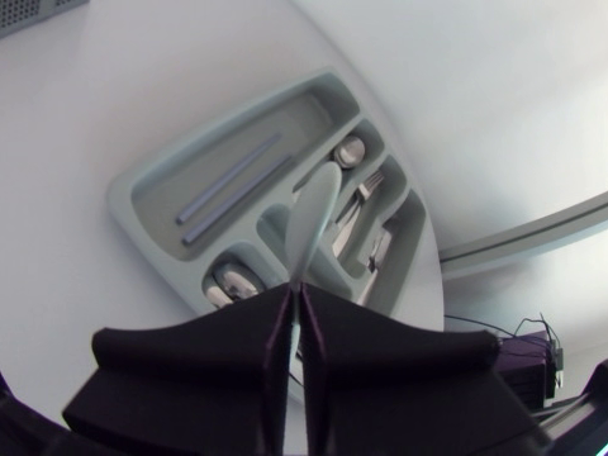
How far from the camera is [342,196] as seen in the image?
355 mm

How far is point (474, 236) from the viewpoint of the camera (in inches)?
31.19

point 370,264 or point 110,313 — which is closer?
point 110,313

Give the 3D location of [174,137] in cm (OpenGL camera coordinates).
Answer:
(-12.4, 8.5, -24.5)

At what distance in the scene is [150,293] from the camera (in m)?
0.196

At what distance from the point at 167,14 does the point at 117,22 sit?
7.7 centimetres

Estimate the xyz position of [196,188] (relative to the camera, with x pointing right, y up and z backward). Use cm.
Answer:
(-9.8, 3.6, -24.9)

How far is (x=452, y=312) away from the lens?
108.9cm

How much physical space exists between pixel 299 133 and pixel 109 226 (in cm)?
26.4

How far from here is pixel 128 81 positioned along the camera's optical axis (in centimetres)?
22.0

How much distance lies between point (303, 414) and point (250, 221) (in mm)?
204

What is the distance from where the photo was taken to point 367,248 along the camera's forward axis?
0.362 m

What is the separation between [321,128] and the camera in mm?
402

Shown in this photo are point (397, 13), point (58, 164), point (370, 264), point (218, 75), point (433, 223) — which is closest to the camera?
point (58, 164)

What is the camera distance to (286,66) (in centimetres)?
40.3

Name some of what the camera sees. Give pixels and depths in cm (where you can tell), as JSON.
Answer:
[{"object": "tray", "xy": [129, 202], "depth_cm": 17.3}, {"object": "pale utensil", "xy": [314, 222]}]

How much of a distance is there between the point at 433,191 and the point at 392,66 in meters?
0.365

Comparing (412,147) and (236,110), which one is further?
(412,147)
